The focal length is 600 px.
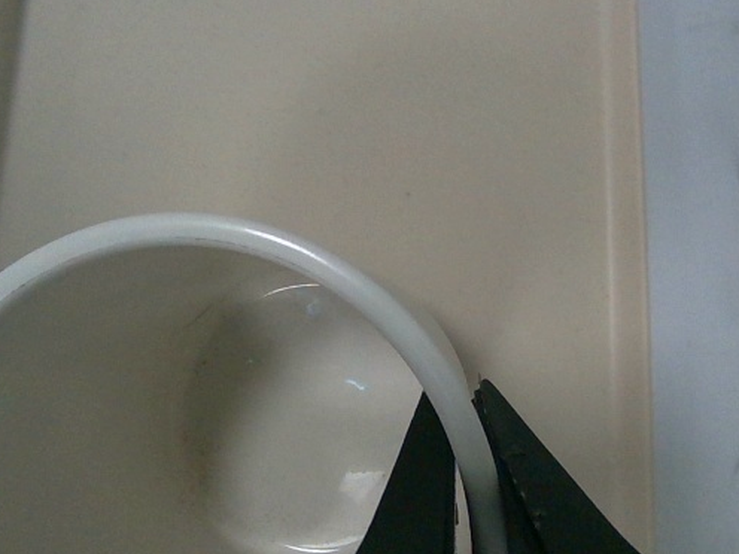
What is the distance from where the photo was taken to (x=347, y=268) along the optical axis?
84mm

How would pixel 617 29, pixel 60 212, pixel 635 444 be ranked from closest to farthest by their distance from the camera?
pixel 60 212, pixel 635 444, pixel 617 29

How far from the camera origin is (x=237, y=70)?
206mm

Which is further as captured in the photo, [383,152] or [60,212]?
[383,152]

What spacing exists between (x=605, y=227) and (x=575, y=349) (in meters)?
0.048

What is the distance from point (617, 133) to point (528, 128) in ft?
0.121

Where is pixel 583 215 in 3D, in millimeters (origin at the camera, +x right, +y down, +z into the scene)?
(81, -24, 222)

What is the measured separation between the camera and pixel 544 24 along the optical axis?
23.0 centimetres

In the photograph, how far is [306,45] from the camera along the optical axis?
0.211m

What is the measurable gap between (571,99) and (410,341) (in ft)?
0.593

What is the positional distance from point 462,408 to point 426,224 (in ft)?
0.439

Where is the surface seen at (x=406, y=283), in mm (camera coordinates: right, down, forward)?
(13, 2, 206)

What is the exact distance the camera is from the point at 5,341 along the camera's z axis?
9.2 centimetres

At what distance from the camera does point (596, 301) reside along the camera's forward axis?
0.219m

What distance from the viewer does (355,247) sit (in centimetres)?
20.5

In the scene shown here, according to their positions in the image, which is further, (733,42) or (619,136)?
(733,42)

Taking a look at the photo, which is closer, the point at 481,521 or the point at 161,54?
the point at 481,521

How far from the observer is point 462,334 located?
20.8cm

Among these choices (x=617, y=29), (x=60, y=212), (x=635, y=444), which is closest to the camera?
(x=60, y=212)

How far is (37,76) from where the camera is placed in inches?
7.57

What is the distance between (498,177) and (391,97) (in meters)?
0.049

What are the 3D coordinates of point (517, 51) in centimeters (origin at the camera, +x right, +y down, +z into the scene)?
(5.8, -8.8, 22.7)

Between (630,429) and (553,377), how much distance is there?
0.110ft
